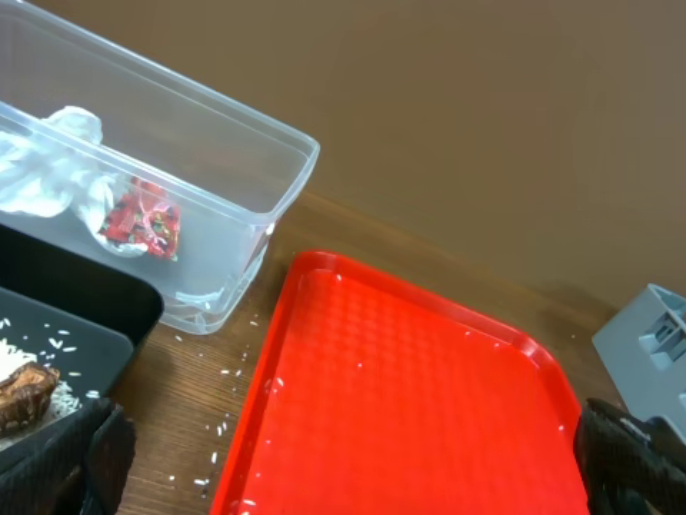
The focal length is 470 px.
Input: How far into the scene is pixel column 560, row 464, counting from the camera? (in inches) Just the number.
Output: 14.8
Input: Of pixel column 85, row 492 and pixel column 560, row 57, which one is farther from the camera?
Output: pixel column 560, row 57
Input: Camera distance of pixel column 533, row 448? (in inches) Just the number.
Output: 14.9
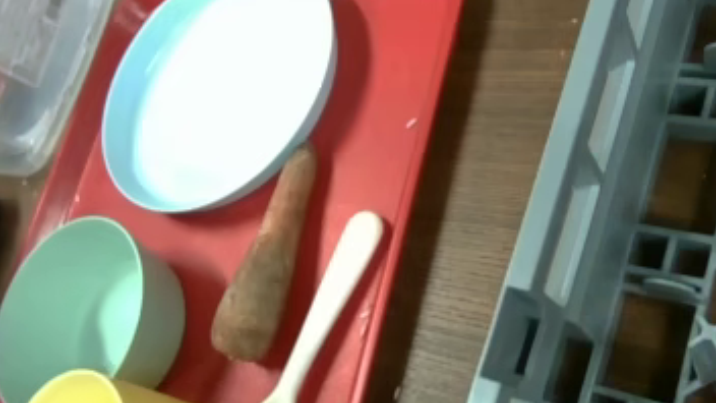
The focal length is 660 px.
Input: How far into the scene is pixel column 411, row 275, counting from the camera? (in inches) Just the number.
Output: 13.3
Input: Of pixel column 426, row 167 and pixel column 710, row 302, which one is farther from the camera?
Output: pixel column 426, row 167
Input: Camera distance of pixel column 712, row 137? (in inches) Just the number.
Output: 10.9
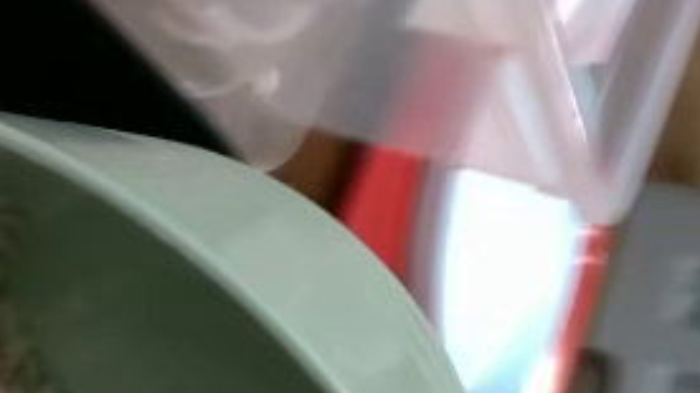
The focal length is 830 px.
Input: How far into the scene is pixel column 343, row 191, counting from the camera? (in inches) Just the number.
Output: 10.8
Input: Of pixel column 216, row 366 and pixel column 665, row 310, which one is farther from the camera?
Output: pixel column 665, row 310
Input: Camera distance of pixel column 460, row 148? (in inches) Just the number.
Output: 7.2
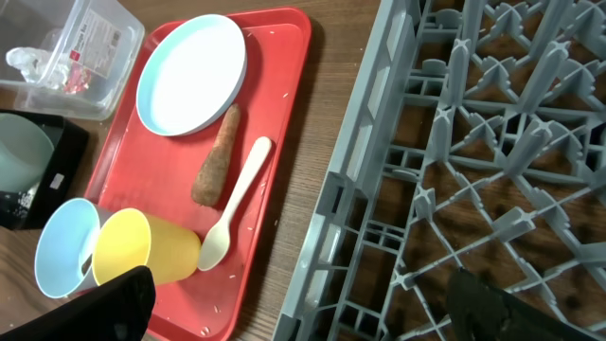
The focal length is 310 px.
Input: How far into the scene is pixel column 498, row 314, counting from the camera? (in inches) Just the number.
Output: 2.8
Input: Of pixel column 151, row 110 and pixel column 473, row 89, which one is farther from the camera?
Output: pixel column 151, row 110
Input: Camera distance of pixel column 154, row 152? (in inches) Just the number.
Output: 16.8
